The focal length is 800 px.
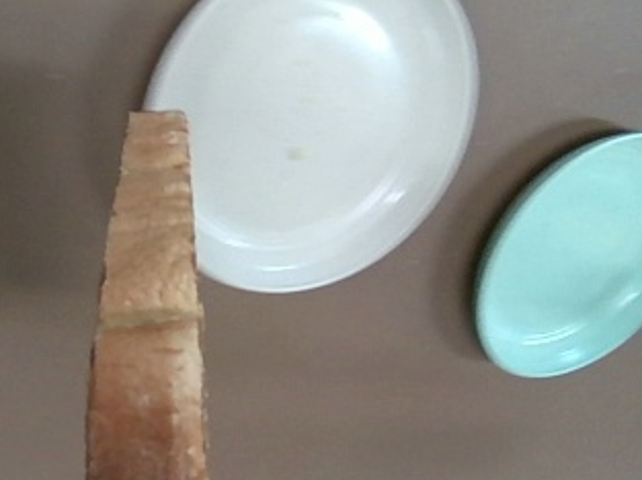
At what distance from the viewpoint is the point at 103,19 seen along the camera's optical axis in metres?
0.374

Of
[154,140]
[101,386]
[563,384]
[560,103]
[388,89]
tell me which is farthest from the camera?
[563,384]

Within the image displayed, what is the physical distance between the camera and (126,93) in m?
0.396

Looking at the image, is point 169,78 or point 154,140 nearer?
point 154,140

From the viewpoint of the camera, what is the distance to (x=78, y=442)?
0.481 m

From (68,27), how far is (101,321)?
0.278m

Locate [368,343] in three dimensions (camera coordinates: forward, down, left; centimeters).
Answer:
(56.5, 7.3, -3.1)

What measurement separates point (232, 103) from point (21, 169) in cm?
11.5

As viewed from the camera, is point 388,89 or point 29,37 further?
point 388,89

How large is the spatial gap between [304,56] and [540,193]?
0.670ft

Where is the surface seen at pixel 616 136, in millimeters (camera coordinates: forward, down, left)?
(562, -68, -193)

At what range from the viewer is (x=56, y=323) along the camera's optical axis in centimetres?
43.5

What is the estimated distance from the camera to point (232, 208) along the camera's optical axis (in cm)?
45.0

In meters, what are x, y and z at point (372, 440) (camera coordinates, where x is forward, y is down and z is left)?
(0.618, 0.154, -0.038)

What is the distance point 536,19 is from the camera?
0.508m

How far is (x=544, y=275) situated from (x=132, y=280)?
521 millimetres

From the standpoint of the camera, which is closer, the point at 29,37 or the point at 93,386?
the point at 93,386

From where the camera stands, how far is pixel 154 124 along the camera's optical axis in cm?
20.9

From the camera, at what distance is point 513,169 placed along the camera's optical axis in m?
0.557

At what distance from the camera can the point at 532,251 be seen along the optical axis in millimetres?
601

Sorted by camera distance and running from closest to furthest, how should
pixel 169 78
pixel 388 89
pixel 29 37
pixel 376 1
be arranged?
pixel 29 37 → pixel 169 78 → pixel 376 1 → pixel 388 89

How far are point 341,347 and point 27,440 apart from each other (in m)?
0.218
